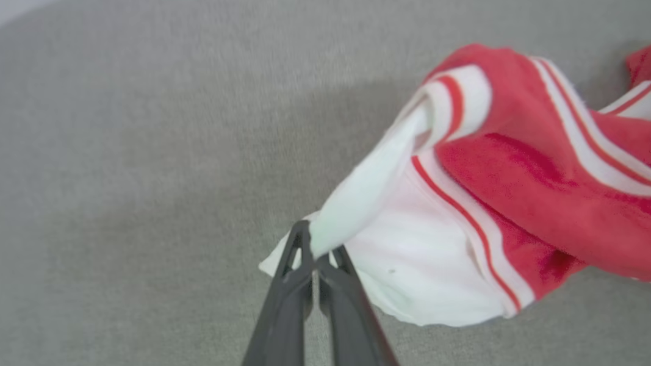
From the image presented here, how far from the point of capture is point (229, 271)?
8.18 inches

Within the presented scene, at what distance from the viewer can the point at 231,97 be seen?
0.790 feet

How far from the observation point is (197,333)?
0.20m

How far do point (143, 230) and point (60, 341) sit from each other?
0.09 meters

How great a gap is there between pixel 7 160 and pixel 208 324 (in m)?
0.22

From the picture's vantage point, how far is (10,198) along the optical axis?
22.2cm

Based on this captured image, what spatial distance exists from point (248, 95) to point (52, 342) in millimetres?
227

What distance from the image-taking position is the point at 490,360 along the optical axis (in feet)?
0.66

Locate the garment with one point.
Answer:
(536, 192)

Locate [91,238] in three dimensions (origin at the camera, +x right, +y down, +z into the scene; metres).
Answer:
(-0.173, 0.041, 0.213)

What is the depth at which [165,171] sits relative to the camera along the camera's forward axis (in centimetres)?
22.7

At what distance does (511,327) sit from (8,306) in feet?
1.18

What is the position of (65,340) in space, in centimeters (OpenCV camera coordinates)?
(-18.0, 10.9, 19.4)

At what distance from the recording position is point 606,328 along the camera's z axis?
0.695 ft

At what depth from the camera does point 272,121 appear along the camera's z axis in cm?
23.9
